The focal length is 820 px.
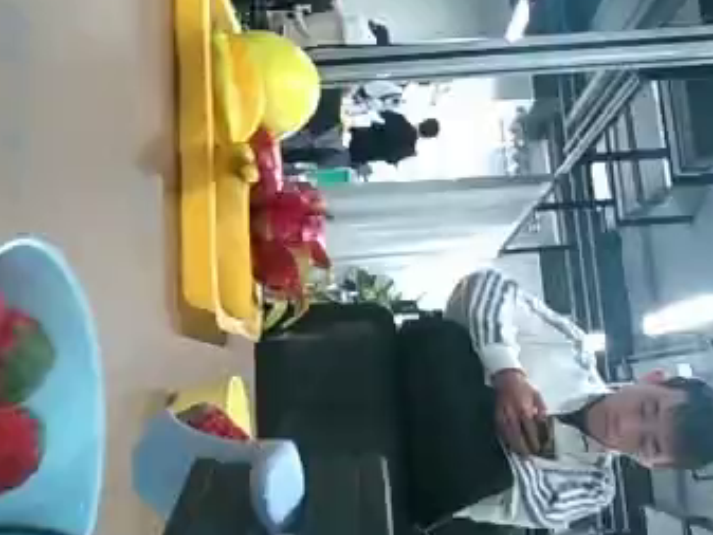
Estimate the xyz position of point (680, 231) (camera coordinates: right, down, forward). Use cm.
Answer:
(262.5, -29.6, 666.9)

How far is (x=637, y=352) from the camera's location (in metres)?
6.865

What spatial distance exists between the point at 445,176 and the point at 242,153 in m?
6.184

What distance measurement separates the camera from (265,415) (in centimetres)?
154.8

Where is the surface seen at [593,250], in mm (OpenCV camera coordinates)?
(1994, -147, 6931)

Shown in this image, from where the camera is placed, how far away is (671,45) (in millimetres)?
1072

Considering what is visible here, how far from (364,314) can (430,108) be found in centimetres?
517.2

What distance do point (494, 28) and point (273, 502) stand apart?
21.996ft

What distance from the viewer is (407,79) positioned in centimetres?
107.7

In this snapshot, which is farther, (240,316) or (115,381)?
(240,316)

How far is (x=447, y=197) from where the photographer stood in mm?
7039

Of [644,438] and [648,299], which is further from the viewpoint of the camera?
[648,299]

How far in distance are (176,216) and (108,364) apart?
0.709 ft

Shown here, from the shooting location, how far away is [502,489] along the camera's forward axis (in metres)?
1.520

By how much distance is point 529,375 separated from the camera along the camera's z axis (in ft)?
5.333

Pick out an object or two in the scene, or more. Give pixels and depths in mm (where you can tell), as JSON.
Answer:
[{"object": "strawberry", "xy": [212, 421]}, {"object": "seated person", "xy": [570, 404], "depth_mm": 1607}]

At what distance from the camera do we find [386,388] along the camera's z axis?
1.588 metres

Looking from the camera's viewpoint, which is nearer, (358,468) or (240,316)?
(358,468)
